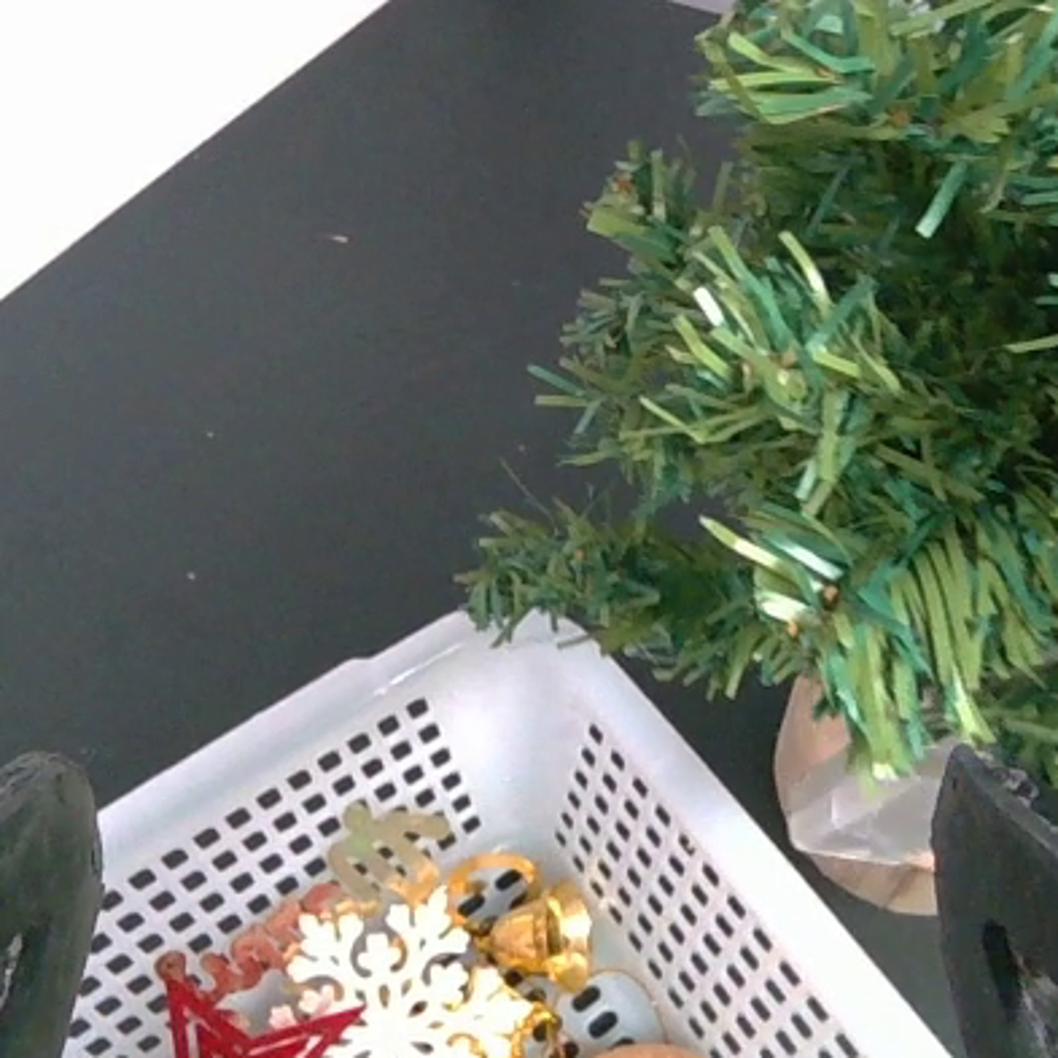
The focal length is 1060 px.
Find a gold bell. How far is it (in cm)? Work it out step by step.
Position in the image: (539, 938)
Edges: (532, 973), (564, 884)
Size in pixels = √((564 - 532)² + (973 - 884)²) = 95 px
Actual size ≈ 2.9 cm
Depth = focal length · actual size / size in pixels = 1060 · 2.9 / 95 = 32.4 cm
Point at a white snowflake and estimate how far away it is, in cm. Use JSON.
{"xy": [442, 1018], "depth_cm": 33.3}
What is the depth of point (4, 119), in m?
0.56
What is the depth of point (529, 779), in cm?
36.3
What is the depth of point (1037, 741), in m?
0.17
